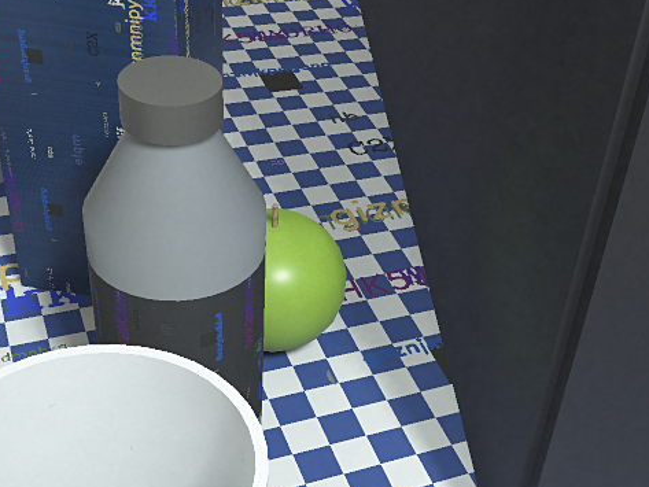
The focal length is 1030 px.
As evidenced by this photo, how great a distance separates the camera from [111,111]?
398 millimetres

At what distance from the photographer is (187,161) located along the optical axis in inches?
12.19

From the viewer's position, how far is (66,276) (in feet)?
1.483

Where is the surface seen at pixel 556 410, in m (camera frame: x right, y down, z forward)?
(0.069, 0.050, 0.301)

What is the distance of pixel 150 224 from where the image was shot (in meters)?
0.312

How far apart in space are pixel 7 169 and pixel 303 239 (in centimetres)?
12.0

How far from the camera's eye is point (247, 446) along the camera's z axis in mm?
259

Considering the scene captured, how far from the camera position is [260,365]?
14.57 inches

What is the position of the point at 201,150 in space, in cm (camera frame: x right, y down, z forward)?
(-3.6, -2.8, 31.1)

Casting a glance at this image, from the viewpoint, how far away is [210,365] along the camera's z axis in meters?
0.344

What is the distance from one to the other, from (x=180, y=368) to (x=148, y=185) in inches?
2.56

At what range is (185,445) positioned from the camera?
0.288 metres

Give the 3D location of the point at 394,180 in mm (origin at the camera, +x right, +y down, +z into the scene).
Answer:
(37, -33, 542)

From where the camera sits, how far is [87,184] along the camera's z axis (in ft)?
1.380
